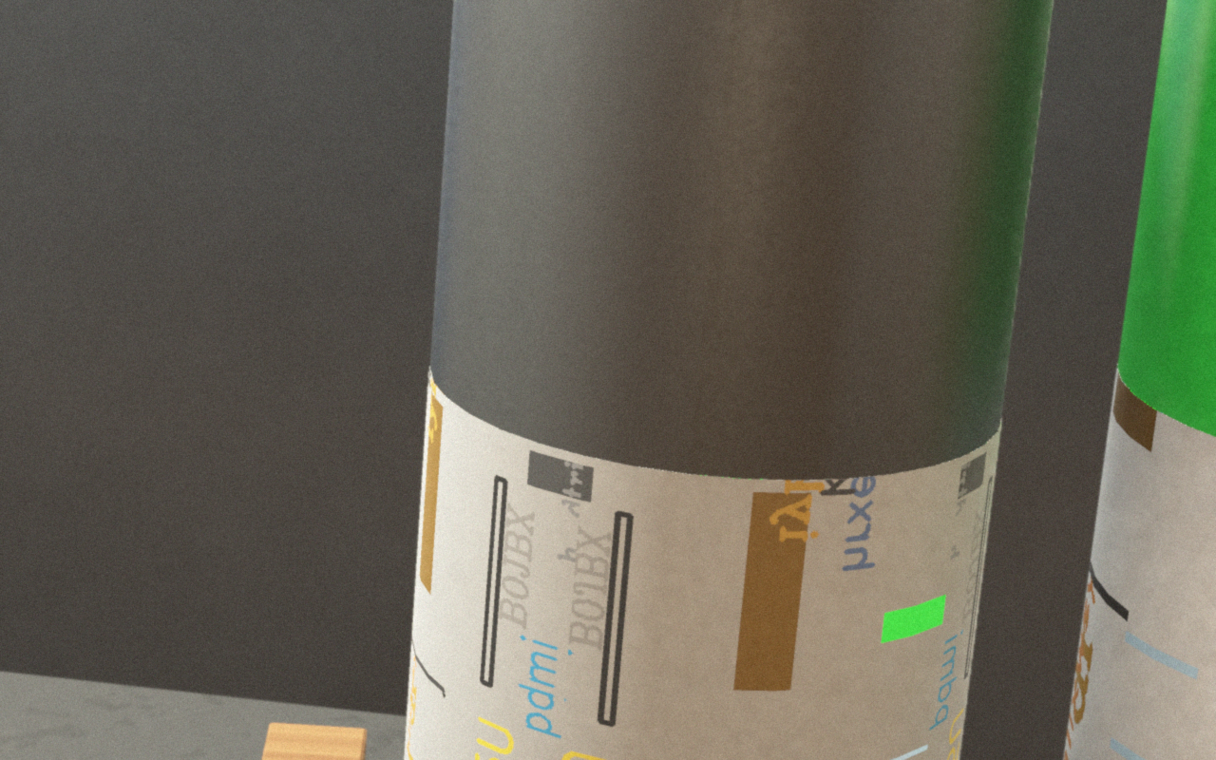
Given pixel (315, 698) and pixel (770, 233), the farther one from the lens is pixel (315, 698).
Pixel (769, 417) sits 40.6 centimeters from the camera.
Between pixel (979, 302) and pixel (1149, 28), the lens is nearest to pixel (979, 302).
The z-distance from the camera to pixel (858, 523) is 41.5 centimeters.
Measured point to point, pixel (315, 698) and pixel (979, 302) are 62.4 centimeters apart.
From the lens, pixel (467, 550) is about 43.1 centimeters away.
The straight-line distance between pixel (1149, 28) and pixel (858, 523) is 53.8 centimeters.
